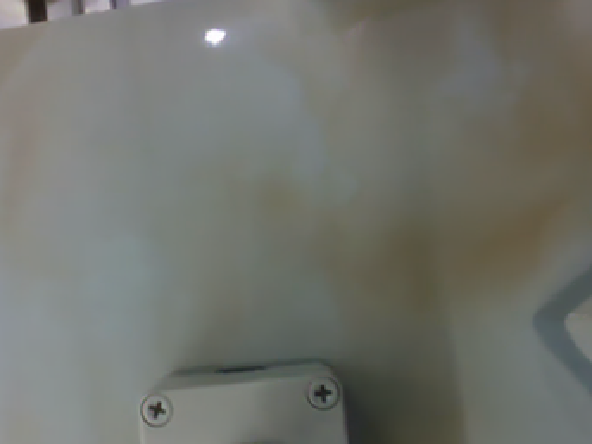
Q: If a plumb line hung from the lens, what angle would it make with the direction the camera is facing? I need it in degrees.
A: 7
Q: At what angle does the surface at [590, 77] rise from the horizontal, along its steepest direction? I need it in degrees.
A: 0
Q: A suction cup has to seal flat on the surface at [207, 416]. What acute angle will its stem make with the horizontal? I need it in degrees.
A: 86
